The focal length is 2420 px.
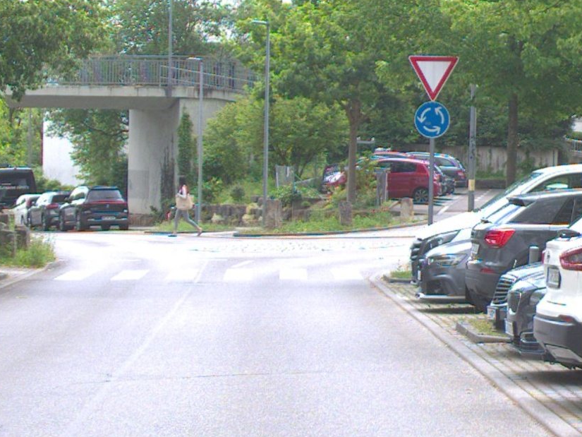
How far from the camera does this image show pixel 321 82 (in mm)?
73315

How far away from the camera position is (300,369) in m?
20.8

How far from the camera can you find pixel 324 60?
76.7m

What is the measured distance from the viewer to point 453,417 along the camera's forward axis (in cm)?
1648

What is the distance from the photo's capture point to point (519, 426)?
52.2 feet

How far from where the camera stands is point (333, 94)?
73.4m

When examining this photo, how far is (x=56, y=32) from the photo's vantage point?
127 feet

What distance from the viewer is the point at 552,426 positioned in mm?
15891
